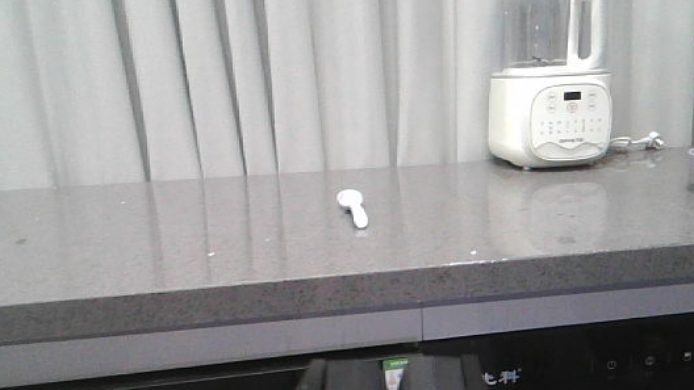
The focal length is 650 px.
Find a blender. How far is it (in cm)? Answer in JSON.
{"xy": [548, 95], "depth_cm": 111.5}
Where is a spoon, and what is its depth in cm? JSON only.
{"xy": [350, 197], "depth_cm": 94.7}
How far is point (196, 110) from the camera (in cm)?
121.7
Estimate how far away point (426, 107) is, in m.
1.282
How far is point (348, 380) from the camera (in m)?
0.107
